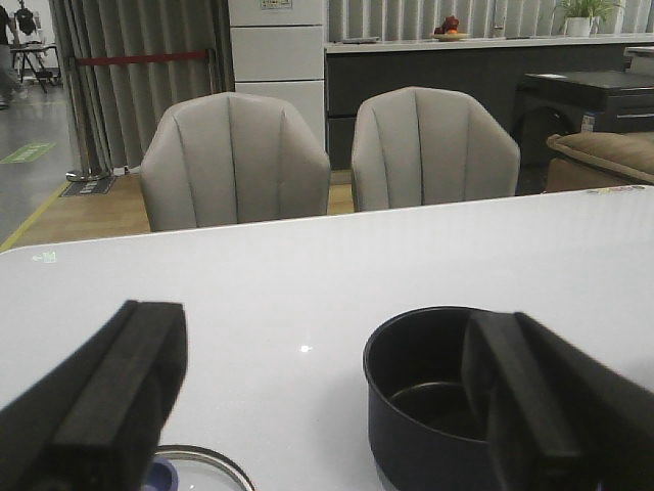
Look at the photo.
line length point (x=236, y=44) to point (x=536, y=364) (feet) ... 9.0
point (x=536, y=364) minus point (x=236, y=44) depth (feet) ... -8.2
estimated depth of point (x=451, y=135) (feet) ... 4.4
